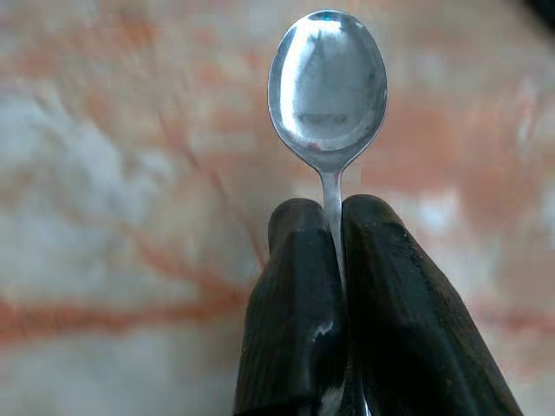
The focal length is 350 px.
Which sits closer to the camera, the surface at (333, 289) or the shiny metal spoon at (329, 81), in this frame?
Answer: surface at (333, 289)
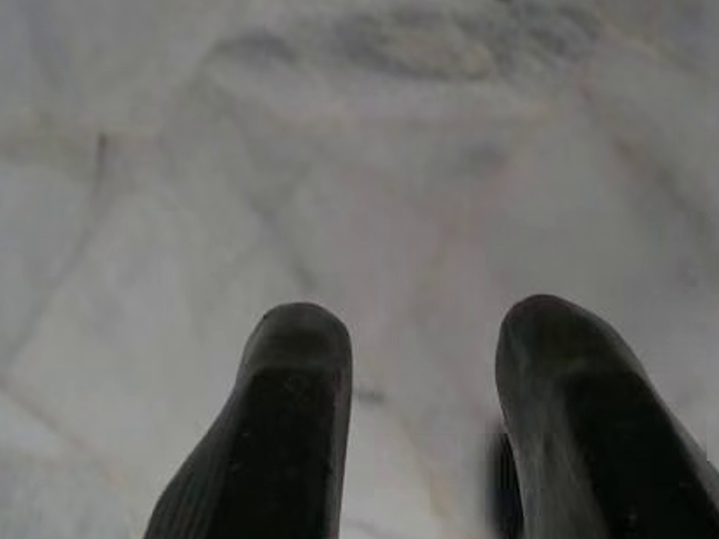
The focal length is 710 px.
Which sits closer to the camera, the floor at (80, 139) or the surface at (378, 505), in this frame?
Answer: surface at (378, 505)
